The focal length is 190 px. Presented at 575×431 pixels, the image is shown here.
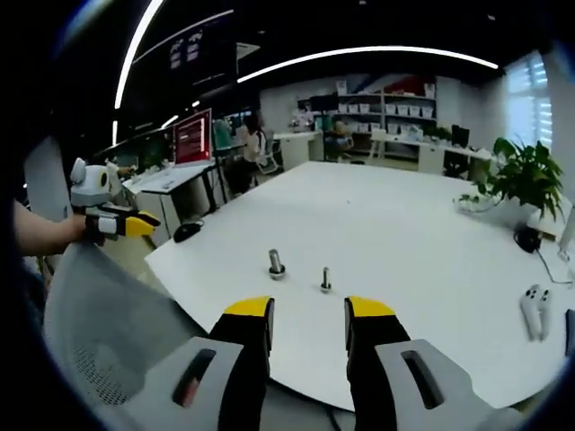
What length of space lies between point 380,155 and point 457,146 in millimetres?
2397

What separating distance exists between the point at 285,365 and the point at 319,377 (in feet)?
0.18

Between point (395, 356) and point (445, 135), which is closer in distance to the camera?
point (395, 356)

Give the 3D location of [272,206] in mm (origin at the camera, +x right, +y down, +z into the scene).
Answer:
(-108, -38, 718)

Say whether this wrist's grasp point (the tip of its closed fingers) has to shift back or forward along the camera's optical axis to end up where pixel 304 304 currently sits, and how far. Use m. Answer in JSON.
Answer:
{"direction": "forward", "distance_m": 0.194}

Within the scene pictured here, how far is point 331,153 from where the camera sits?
440.9 centimetres

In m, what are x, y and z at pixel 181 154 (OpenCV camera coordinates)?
(-0.628, -0.320, 0.814)

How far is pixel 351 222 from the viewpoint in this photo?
563 mm

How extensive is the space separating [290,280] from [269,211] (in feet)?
1.14

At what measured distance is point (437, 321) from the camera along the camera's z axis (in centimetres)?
23.3

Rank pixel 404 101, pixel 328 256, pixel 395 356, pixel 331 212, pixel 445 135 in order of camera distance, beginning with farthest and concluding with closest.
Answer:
pixel 404 101 → pixel 445 135 → pixel 331 212 → pixel 328 256 → pixel 395 356

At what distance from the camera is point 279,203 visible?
0.73 meters

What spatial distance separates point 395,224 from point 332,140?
4252 millimetres

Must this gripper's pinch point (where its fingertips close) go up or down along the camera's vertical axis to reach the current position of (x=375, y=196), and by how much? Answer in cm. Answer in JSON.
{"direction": "up", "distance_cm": 13.4}

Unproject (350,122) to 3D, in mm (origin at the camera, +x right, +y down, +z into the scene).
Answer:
(1505, -2839, 5151)

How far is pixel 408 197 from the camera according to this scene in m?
0.69

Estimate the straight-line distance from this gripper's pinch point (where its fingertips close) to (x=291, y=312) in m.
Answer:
0.22

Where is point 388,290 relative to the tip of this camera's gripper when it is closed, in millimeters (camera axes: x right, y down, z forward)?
(158, 90, 195)

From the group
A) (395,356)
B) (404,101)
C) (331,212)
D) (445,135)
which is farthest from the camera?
(404,101)

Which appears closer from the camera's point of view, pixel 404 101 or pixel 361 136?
pixel 404 101

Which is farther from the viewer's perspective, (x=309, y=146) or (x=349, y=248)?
(x=309, y=146)

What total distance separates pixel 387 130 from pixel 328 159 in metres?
2.10

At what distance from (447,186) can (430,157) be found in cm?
207.0

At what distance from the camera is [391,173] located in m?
0.97

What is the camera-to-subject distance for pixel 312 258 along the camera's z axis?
438mm

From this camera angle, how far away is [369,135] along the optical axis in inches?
195.00

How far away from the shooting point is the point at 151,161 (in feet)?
8.55
